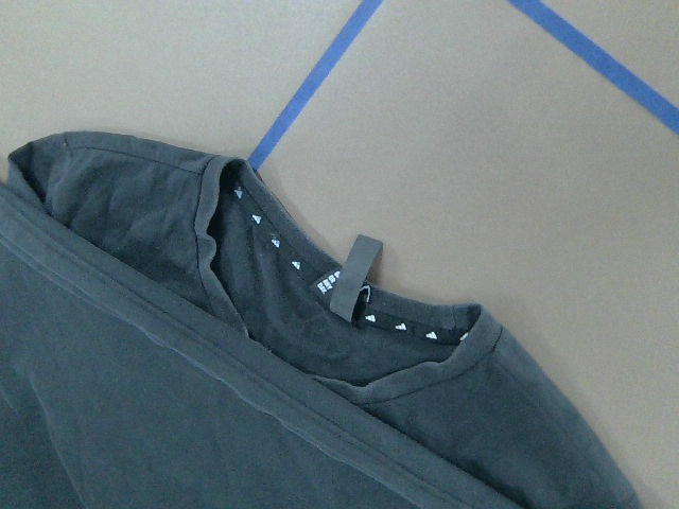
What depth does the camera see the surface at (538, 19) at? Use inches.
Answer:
Estimated at 10.4 in.
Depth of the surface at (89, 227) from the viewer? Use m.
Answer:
Close to 0.352 m.
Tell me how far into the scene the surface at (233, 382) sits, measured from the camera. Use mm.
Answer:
That's 313 mm.
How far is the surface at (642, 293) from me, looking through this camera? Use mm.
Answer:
Roughly 264 mm.
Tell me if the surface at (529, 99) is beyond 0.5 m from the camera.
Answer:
No
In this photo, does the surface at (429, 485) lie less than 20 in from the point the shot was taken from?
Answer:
Yes
